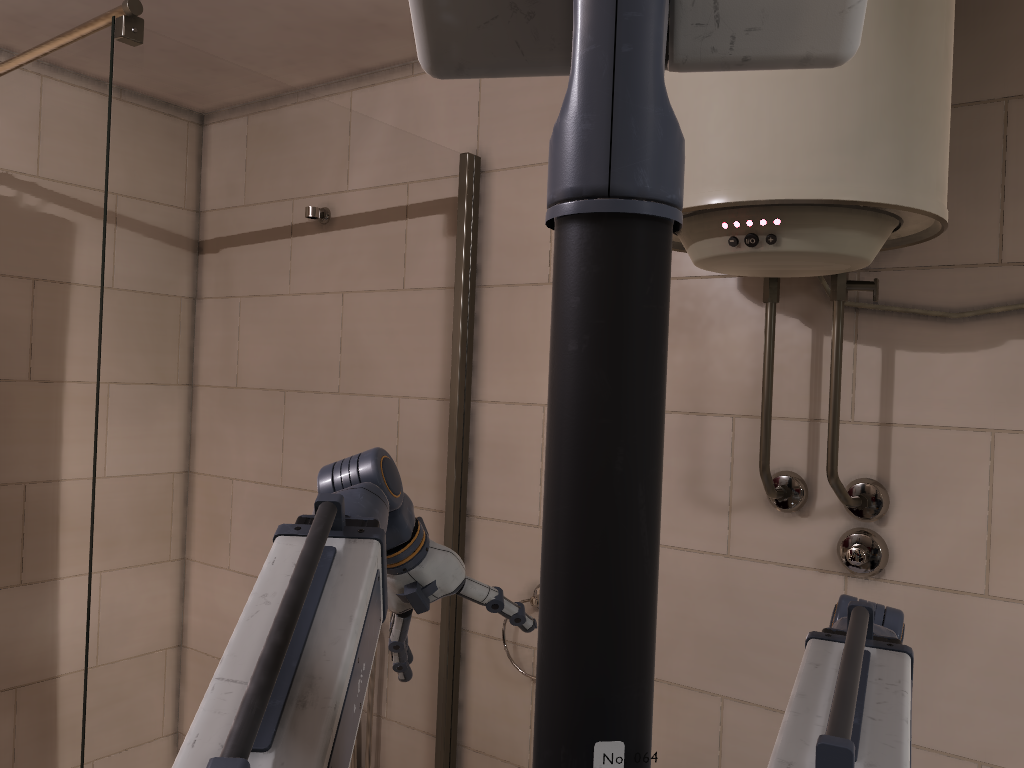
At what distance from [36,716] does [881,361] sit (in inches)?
83.41

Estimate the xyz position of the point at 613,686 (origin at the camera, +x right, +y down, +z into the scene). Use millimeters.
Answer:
(42, 125, 349)

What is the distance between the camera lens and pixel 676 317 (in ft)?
5.159

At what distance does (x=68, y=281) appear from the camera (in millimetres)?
2139

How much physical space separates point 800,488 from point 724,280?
0.389 m

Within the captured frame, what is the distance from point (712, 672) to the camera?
59.65 inches

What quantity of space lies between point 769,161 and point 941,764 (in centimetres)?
96.3

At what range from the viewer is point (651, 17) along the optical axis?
34.6 centimetres

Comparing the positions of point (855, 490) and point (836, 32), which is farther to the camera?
point (855, 490)

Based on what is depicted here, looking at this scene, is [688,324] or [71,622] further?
[71,622]

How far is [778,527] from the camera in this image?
1.454m

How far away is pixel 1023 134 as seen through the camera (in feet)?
4.128

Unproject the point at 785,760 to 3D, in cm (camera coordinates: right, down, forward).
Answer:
(17.9, 24.7, 55.4)

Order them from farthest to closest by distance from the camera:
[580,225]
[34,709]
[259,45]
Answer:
[34,709]
[259,45]
[580,225]

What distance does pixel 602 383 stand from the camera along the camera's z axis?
0.349 m

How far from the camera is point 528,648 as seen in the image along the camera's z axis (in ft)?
5.722

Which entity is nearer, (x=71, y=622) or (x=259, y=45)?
(x=259, y=45)

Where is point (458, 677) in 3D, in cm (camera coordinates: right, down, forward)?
(-11.7, 63.9, 184.1)

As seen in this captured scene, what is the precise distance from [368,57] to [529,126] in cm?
46.2

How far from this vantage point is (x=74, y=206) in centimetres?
214.5

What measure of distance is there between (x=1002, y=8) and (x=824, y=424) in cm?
68.6

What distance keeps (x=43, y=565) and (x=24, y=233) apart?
2.693 feet

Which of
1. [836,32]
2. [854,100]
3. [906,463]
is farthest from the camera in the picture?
[906,463]
